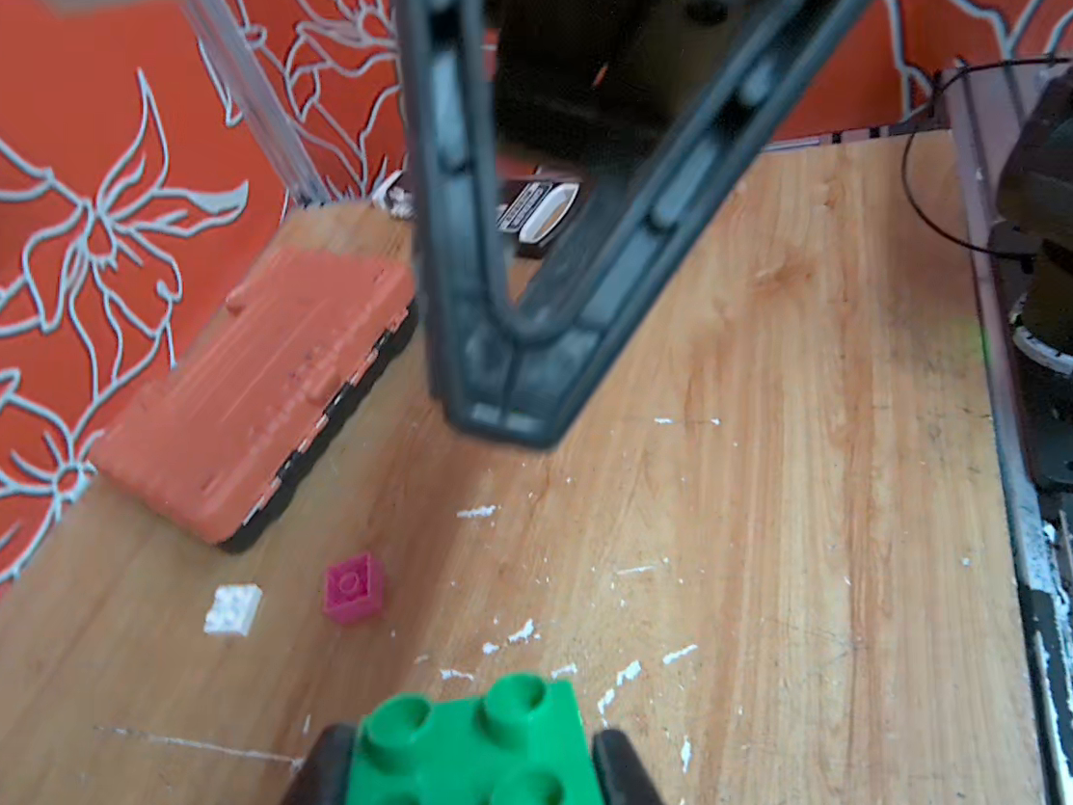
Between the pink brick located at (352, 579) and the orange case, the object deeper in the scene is the orange case.
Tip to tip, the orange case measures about 0.26 m.
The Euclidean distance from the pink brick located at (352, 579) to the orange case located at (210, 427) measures 0.18 m.
